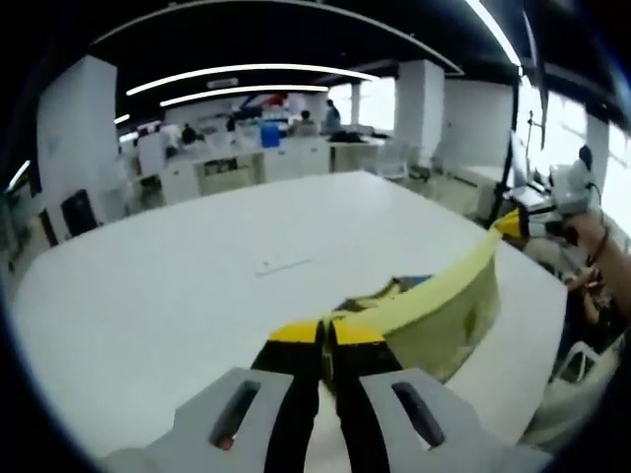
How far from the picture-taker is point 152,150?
4.778 feet

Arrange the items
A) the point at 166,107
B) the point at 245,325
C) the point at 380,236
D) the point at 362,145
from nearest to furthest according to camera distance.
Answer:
the point at 245,325, the point at 380,236, the point at 362,145, the point at 166,107

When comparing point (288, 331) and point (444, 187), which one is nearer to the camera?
point (288, 331)

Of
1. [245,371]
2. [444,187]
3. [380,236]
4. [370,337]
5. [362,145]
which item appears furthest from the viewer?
[444,187]

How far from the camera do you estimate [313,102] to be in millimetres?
5688

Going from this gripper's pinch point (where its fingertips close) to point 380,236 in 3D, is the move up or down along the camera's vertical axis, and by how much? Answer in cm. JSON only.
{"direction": "up", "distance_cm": 3.8}

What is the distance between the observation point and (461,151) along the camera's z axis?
3.600 meters

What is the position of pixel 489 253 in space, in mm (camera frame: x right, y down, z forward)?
(237, 32, 230)

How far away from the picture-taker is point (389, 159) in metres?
2.427

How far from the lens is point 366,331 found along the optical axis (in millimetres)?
96

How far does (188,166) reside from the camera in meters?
1.710

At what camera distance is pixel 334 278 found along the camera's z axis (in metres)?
0.418

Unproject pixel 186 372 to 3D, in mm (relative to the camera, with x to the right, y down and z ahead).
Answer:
(-206, 213, 210)

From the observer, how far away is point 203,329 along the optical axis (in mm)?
288

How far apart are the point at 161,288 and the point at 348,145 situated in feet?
8.225

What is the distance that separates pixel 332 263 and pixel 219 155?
6.531 feet

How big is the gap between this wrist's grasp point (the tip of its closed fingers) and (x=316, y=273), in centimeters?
30.9

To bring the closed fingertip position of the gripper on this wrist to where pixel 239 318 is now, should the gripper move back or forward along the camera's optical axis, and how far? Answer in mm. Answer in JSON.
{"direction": "forward", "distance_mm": 194}

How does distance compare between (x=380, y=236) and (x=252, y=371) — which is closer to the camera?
(x=252, y=371)

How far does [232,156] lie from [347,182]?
1.481m

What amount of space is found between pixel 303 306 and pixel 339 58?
218.74 inches

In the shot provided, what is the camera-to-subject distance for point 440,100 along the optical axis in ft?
10.767

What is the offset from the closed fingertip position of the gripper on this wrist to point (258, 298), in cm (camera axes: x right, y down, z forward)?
(-11.9, 7.4, 24.0)

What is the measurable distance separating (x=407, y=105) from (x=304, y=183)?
4.032 m

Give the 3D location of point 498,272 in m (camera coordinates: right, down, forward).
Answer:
(0.458, 0.108, 0.400)

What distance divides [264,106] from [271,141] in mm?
4348

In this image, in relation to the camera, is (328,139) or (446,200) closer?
(328,139)
